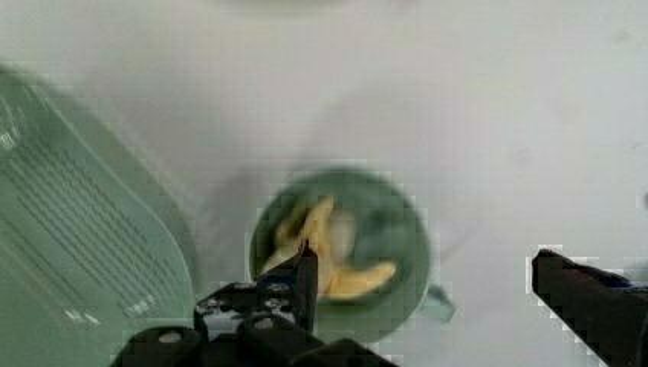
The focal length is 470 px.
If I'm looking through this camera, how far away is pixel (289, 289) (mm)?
About 125mm.
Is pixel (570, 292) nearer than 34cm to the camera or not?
Yes.
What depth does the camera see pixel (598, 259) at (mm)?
About 351mm.
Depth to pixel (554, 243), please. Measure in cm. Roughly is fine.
About 35cm.
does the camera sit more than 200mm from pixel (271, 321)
No.
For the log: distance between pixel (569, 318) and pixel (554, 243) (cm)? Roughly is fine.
About 22cm.
